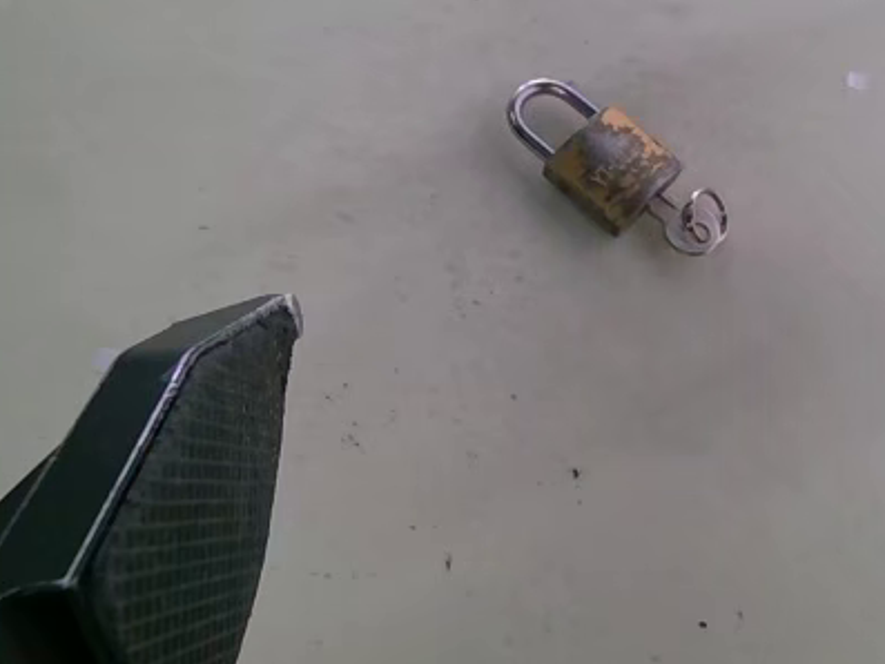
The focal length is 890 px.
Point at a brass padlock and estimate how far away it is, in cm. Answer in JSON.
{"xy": [614, 170], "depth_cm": 20.1}
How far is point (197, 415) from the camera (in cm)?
7.3
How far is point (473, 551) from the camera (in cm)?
17.1
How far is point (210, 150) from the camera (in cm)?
20.4
